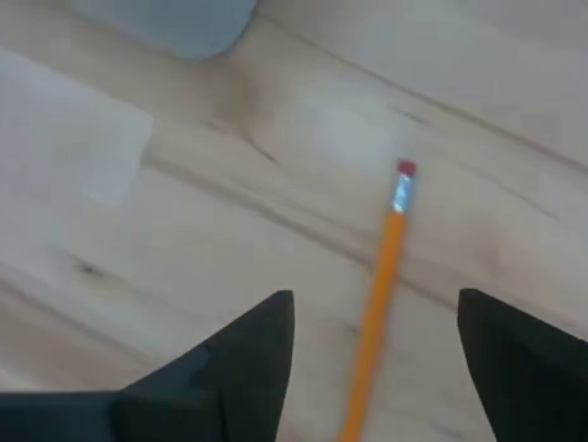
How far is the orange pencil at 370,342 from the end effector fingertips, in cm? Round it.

6

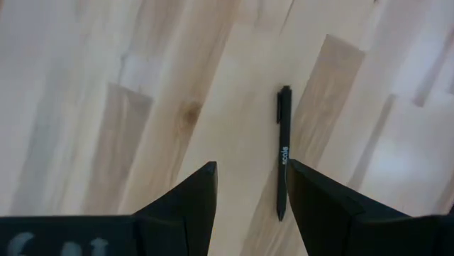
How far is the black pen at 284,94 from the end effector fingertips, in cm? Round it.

13

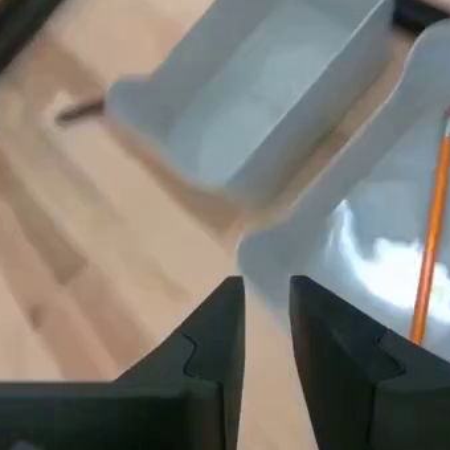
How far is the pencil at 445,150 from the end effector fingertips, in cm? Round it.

25

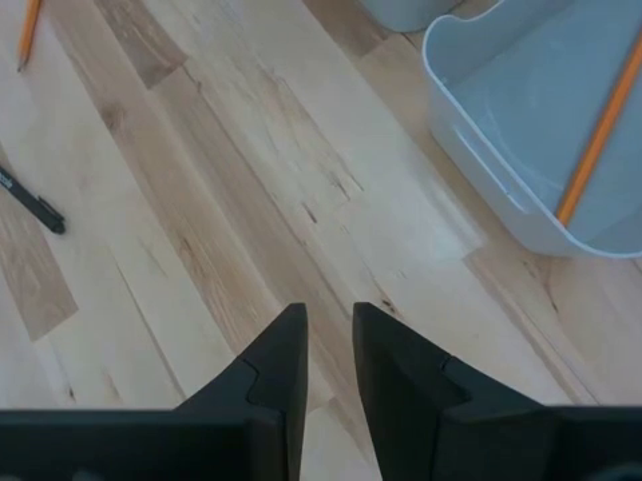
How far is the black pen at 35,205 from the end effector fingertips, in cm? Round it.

31

